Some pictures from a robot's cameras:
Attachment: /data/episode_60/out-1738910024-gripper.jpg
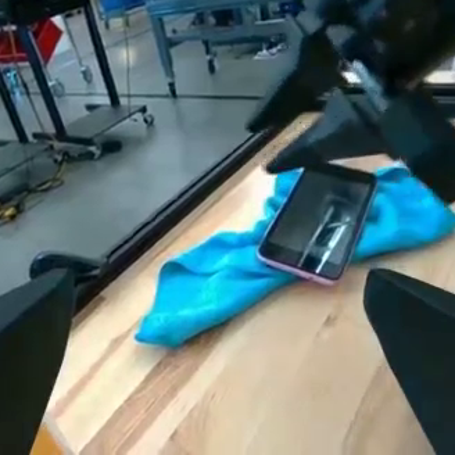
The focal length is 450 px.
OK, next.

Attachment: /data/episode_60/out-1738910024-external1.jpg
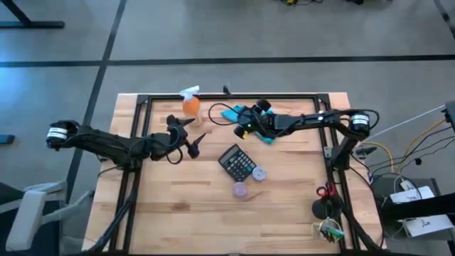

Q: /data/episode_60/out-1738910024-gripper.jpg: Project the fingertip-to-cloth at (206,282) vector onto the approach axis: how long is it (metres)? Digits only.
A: 0.261
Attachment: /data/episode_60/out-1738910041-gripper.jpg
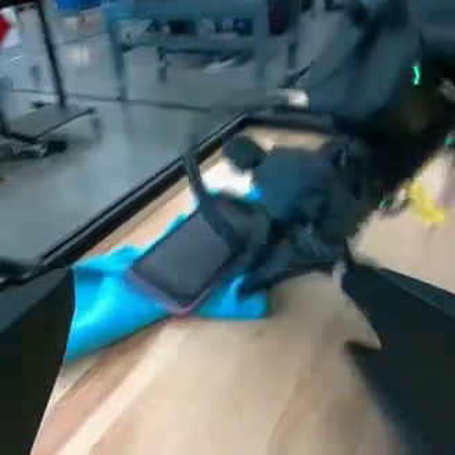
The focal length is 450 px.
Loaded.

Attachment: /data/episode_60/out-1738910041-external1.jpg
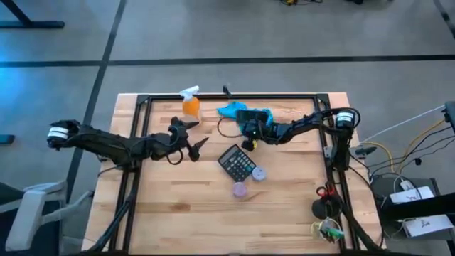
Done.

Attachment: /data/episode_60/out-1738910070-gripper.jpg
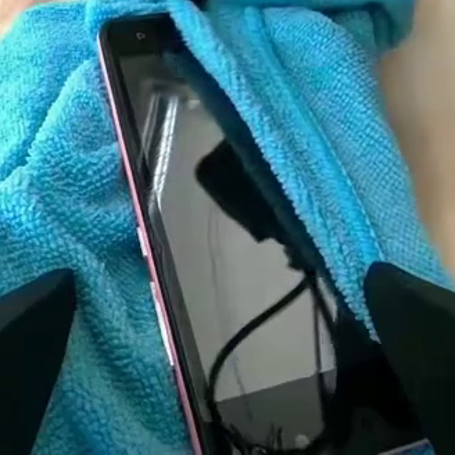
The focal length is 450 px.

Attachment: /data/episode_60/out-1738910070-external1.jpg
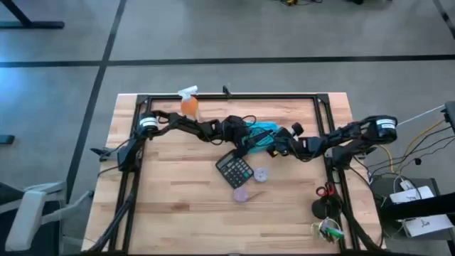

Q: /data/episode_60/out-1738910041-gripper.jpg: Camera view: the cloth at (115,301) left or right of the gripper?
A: left
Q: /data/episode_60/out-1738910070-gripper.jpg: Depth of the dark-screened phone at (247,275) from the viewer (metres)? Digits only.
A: 0.106
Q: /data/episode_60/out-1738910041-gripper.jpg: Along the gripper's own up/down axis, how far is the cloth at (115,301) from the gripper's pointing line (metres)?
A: down: 0.140
